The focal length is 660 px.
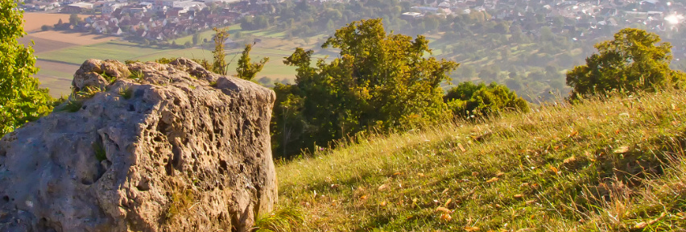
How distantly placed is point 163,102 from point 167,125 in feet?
0.78

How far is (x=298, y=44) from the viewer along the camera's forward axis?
7027 centimetres

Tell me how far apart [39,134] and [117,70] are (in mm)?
1548

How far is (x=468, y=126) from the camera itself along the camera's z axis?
38.5ft

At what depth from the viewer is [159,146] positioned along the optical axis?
6.67 meters

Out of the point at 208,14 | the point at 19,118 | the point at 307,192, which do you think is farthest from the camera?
the point at 208,14

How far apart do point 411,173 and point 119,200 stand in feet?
14.8

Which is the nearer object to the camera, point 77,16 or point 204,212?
point 204,212

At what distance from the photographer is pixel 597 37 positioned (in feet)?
240

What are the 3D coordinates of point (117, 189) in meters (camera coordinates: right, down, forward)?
(-2.11, 0.68, 6.15)

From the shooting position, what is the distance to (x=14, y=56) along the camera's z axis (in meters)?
13.9

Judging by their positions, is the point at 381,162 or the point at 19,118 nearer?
the point at 381,162

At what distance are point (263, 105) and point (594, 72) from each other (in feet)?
83.7

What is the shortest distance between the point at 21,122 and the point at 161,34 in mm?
50961

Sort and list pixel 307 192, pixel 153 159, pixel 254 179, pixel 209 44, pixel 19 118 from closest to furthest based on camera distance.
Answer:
pixel 153 159 → pixel 254 179 → pixel 307 192 → pixel 19 118 → pixel 209 44

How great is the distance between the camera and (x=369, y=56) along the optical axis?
30.0m

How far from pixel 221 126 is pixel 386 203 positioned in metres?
2.28

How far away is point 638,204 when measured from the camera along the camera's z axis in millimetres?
5979

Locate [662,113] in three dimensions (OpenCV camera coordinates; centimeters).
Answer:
(394, -4, 848)

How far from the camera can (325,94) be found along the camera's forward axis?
3114 cm

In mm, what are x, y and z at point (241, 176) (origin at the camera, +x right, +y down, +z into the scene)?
(-1204, 698, 7719)

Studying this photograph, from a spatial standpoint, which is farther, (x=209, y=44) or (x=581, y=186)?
(x=209, y=44)

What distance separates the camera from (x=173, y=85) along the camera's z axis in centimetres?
726
